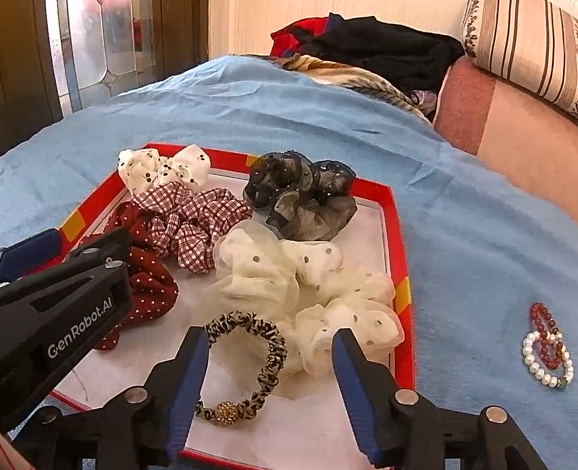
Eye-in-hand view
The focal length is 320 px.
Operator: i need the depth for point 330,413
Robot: Roughly 6.3in from the viewpoint.
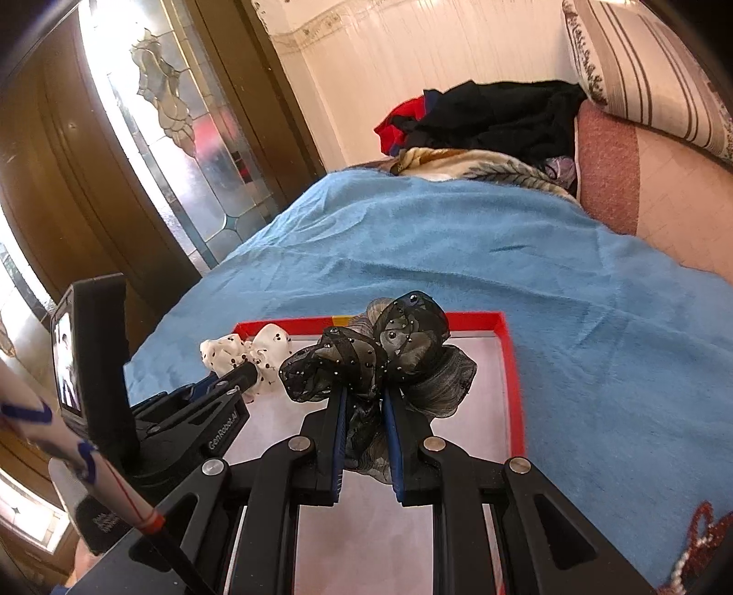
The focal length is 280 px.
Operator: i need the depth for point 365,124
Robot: Roughly 31.4in from the viewpoint.
